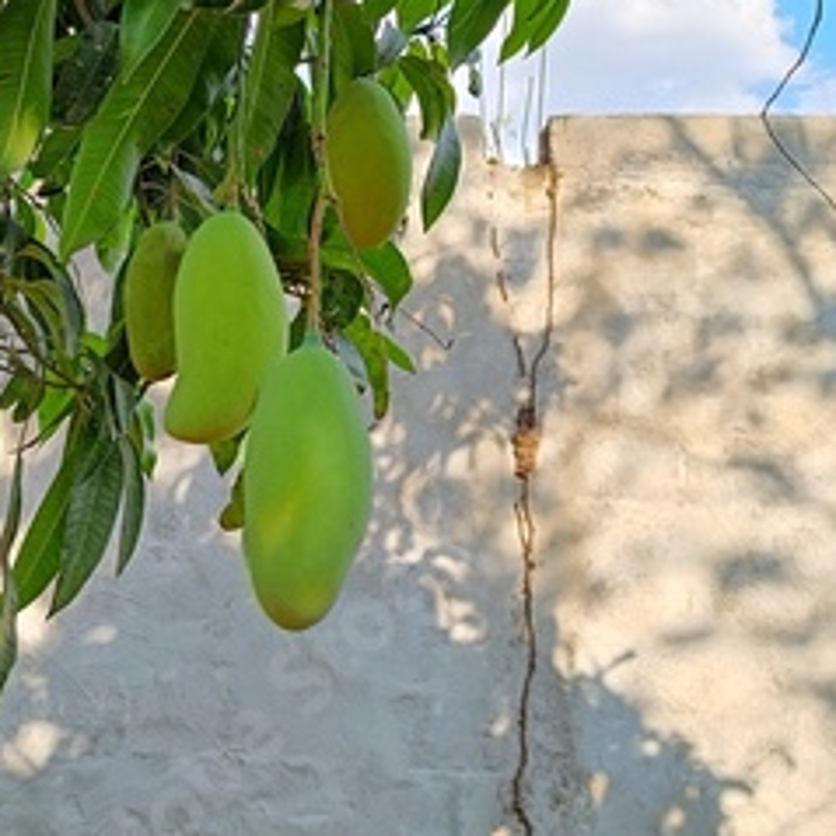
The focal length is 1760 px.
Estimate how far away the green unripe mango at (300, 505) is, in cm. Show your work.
Edges: (306, 344), (306, 631)
Real size ~ 7.7 cm
Size in the image = 631 - 344 = 287 px
Distance = focal length * real size / size in the image = 1760 * 7.7 / 287 = 47.2 cm
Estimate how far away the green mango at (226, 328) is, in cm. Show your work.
Edges: (233, 210), (216, 445)
Real size ~ 7.2 cm
Size in the image = sqrt((233 - 216)**2 + (445 - 210)**2) = 236 px
Distance = focal length * real size / size in the image = 1760 * 7.2 / 236 = 53.7 cm
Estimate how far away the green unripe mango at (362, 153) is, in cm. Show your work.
Edges: (356, 80), (380, 247)
Real size ~ 6.0 cm
Size in the image = sqrt((380 - 356)**2 + (247 - 80)**2) = 169 px
Distance = focal length * real size / size in the image = 1760 * 6.0 / 169 = 62.5 cm
